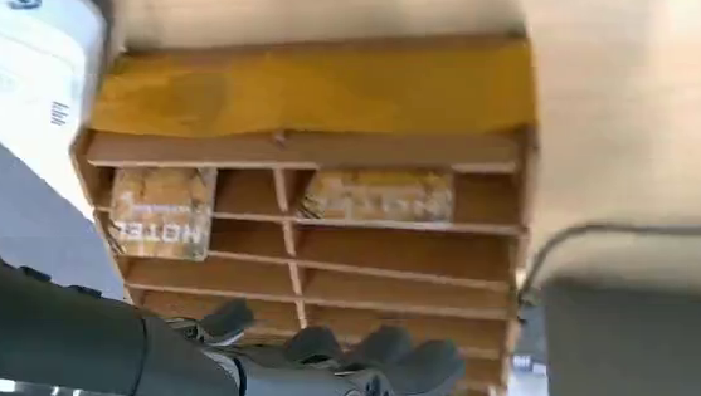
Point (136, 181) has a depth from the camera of 257 millimetres.
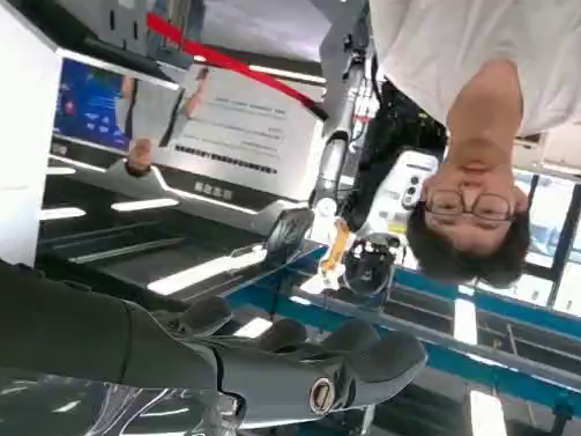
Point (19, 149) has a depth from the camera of 3499 millimetres.
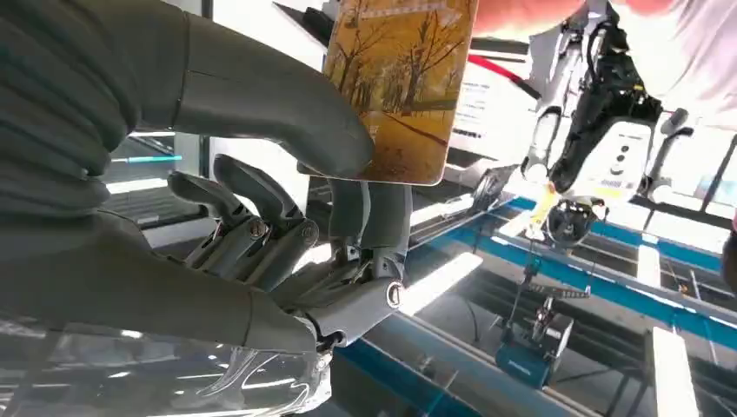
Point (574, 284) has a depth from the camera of 3898 millimetres.
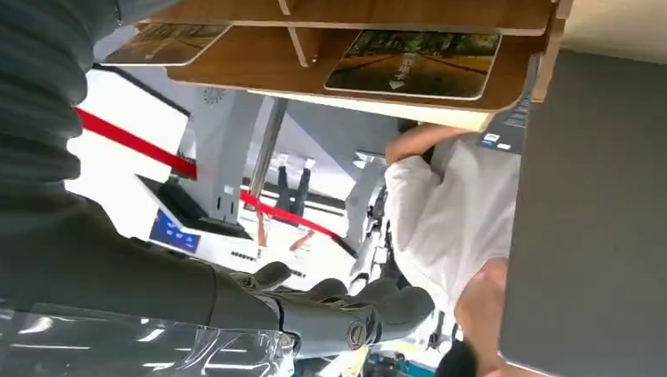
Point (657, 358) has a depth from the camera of 191 millimetres.
